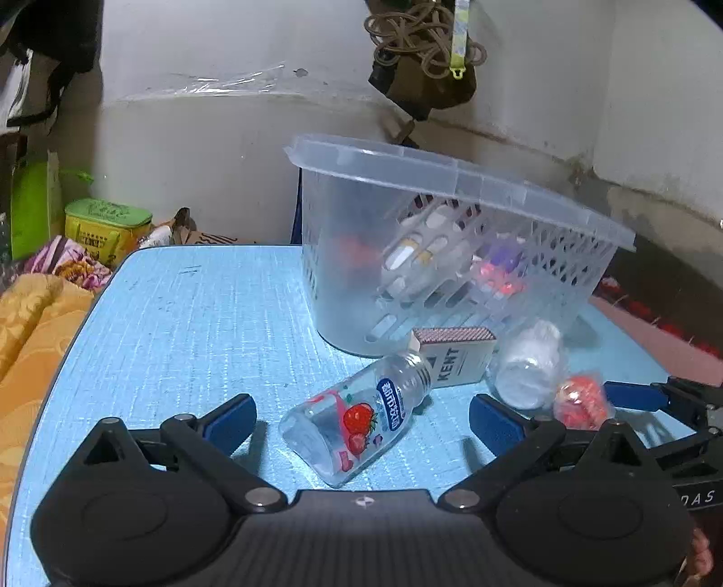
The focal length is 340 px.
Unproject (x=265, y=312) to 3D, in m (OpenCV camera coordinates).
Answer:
(-0.072, -0.006, 0.245)

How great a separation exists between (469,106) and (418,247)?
101.5 centimetres

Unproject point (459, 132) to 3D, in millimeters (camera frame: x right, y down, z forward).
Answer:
(317, -607, 931)

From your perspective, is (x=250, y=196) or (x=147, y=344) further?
(x=250, y=196)

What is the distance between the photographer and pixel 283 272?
1.006 ft

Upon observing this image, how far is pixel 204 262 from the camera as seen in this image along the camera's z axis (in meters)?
0.298

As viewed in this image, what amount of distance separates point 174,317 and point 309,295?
10.3cm

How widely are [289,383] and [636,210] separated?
135.8 centimetres

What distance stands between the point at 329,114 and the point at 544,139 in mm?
793

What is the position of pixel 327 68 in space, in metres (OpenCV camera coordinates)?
(-0.096, -0.712, 0.752)

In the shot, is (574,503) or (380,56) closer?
(574,503)

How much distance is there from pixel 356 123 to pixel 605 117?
3.515ft

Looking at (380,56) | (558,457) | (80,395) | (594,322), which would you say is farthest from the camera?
(380,56)

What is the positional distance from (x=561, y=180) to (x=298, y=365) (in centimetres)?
134.6

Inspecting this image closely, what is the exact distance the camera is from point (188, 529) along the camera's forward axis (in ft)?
0.148

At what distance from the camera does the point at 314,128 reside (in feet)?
2.773

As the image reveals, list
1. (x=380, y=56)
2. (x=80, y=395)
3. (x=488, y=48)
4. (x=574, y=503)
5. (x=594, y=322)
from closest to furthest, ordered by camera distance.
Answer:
(x=574, y=503), (x=80, y=395), (x=594, y=322), (x=380, y=56), (x=488, y=48)

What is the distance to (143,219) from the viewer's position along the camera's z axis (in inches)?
30.37

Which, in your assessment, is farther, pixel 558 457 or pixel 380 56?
pixel 380 56

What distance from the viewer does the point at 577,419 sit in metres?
0.168

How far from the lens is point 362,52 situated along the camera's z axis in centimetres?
73.9

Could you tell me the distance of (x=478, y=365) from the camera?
0.687 ft

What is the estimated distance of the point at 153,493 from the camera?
0.173ft
